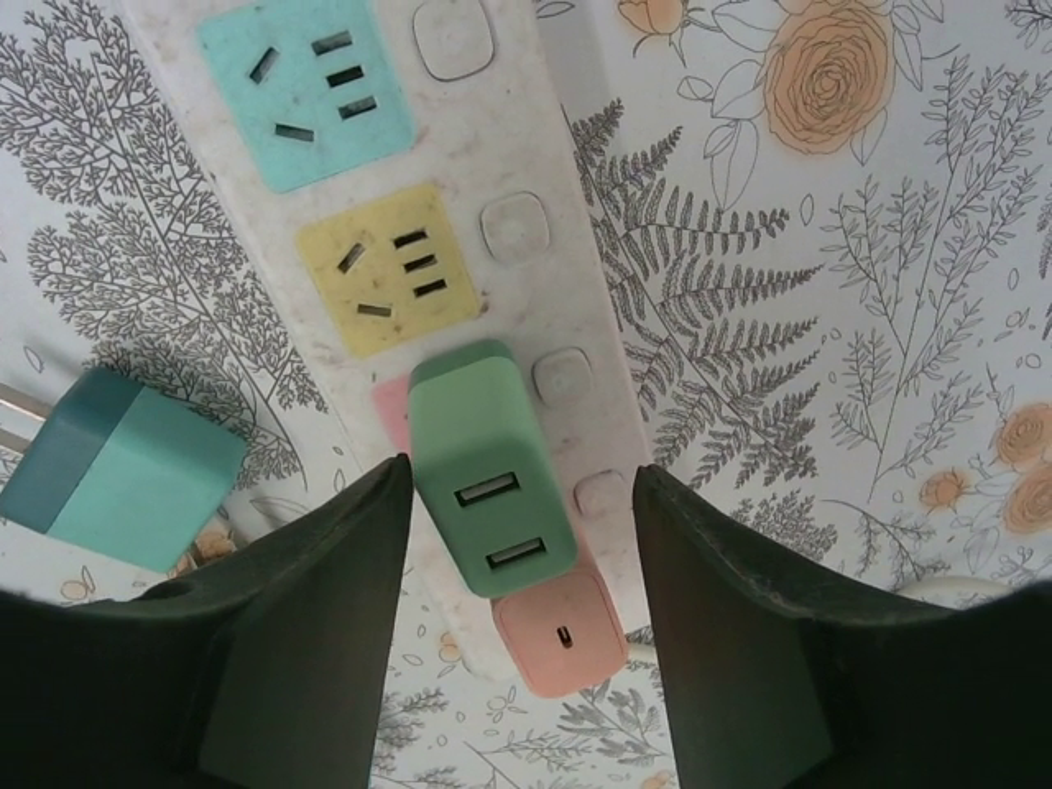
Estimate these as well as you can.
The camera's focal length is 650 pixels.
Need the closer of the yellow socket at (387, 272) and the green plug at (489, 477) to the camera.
Closer: the green plug

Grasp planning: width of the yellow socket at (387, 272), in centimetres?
I'd say 3.4 cm.

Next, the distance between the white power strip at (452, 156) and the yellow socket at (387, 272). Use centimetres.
3.0 cm

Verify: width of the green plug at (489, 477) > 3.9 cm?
no

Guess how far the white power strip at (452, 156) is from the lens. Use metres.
Roughly 0.143 m from the viewpoint.

